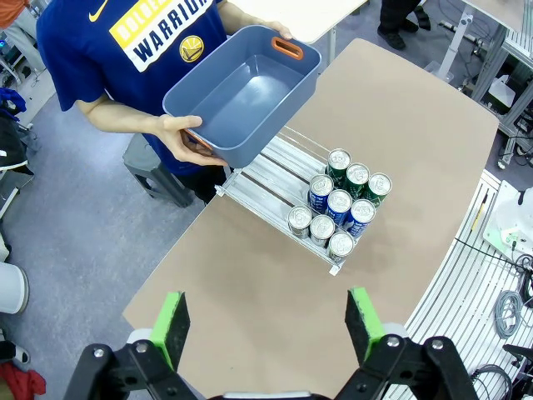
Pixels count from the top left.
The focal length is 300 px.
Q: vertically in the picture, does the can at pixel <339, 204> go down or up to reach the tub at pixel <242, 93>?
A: up
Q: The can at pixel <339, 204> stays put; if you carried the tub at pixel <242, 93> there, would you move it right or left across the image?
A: right
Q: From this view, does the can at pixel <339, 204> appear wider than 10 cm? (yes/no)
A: no
